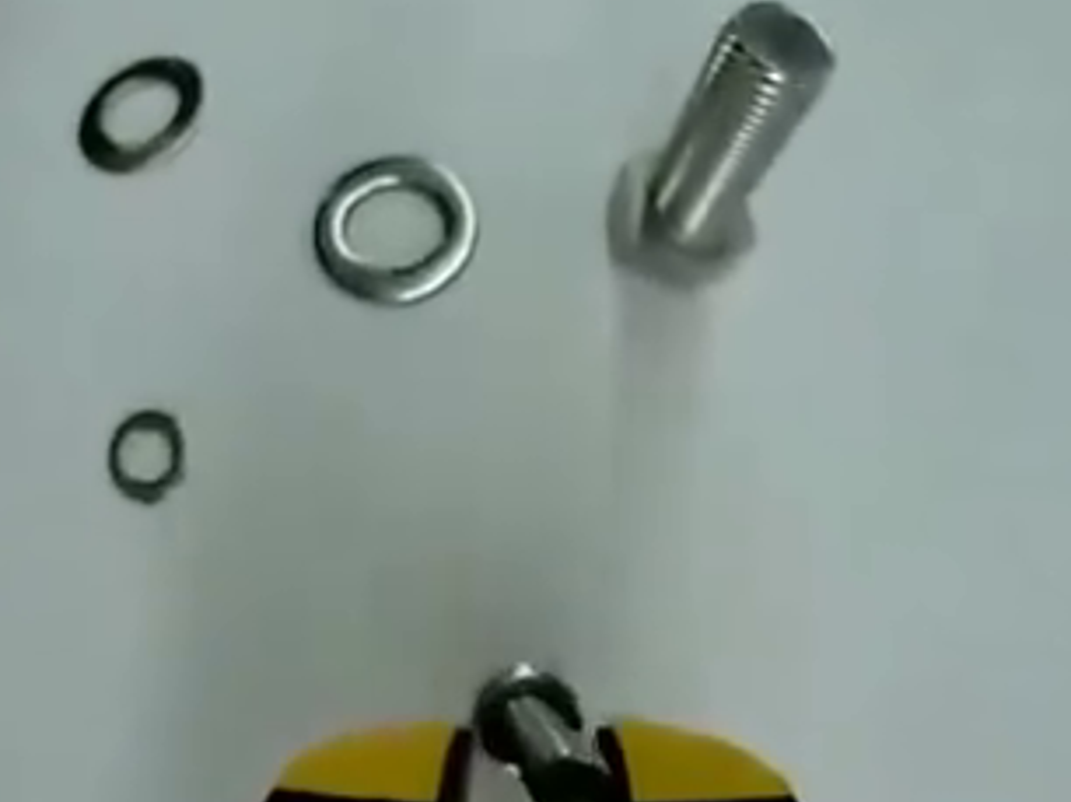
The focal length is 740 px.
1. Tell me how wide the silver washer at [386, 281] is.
about 3.5 centimetres
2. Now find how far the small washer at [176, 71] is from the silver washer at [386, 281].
about 8.5 centimetres
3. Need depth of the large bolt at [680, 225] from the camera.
about 14.3 centimetres
